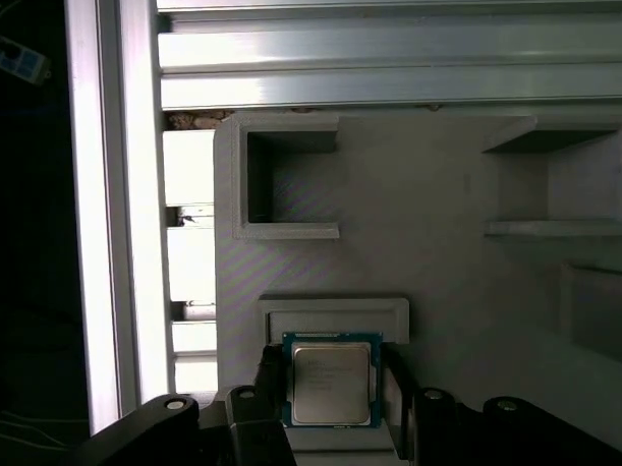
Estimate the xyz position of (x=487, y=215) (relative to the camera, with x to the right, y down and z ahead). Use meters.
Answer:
(0.071, -0.007, 0.161)

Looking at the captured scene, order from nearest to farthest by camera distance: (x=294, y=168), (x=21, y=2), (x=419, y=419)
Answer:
(x=419, y=419) → (x=294, y=168) → (x=21, y=2)

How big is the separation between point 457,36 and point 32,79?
3.727 feet

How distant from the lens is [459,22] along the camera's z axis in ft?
0.55

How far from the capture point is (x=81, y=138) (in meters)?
0.17

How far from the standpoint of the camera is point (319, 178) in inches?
6.37

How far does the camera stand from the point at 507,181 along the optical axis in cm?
16.1

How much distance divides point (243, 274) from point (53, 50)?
1110mm

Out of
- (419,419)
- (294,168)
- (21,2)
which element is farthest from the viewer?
(21,2)

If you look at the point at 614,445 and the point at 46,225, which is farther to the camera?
the point at 46,225

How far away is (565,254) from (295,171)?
0.377 feet

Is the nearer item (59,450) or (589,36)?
(589,36)

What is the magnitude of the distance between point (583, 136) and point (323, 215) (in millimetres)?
95

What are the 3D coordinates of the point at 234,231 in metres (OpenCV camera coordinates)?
(-0.024, 0.000, 0.125)

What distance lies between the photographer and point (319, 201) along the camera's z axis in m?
0.16

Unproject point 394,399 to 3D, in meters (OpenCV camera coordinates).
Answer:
(0.027, 0.053, 0.127)

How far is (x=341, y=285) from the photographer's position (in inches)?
6.40

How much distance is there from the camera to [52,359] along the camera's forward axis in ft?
3.33

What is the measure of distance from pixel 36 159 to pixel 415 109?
1.10 metres

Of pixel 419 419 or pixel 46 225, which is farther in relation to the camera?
pixel 46 225

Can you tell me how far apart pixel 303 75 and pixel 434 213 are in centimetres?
7.8

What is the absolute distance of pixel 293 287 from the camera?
0.16 metres

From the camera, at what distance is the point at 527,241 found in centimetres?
16.2
